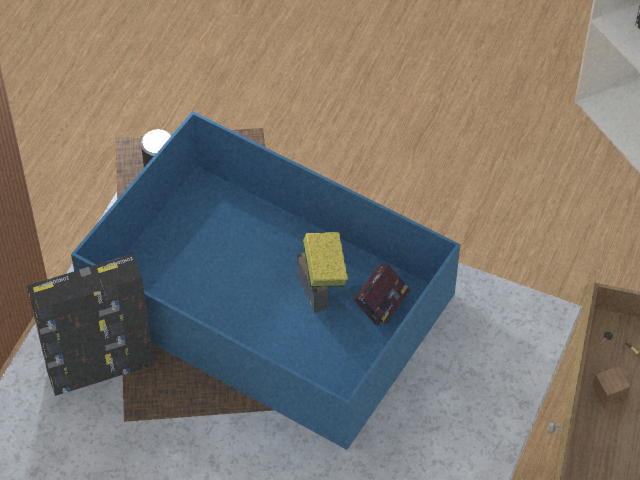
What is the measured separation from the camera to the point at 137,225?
3.54m

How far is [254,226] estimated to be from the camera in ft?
11.76

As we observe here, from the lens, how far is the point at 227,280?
351.0 cm

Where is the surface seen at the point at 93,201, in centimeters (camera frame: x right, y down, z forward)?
(-56.7, -9.6, 453.0)

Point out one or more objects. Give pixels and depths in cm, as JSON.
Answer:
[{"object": "box", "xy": [382, 294], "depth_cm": 342.9}]

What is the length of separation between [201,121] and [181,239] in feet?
0.78

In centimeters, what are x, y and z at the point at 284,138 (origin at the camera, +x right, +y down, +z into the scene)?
(-9.1, -26.1, 464.6)

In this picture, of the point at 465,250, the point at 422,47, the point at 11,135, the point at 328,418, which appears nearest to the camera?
the point at 328,418

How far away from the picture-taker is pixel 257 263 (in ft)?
11.59

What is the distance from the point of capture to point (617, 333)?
3.87 m

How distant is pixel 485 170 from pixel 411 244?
3.902 feet

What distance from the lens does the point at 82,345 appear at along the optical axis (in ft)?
10.70

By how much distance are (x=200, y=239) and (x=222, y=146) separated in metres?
0.19

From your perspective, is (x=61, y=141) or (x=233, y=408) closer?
(x=233, y=408)

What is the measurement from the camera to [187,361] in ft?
11.17

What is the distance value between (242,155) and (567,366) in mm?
1125

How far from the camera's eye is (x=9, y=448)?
10.846ft

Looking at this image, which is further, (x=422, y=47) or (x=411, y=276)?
(x=422, y=47)
